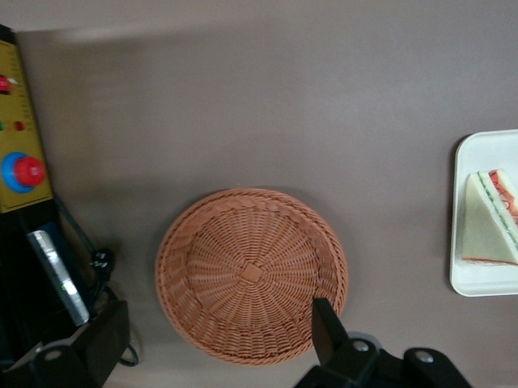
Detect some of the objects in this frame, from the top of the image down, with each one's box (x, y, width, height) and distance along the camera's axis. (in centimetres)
1. yellow black control box: [0, 40, 52, 173], 43.4 cm
2. white rectangular plate: [450, 129, 68, 168], 47.1 cm
3. sandwich: [462, 170, 56, 95], 45.2 cm
4. round wicker basket: [155, 189, 193, 176], 52.0 cm

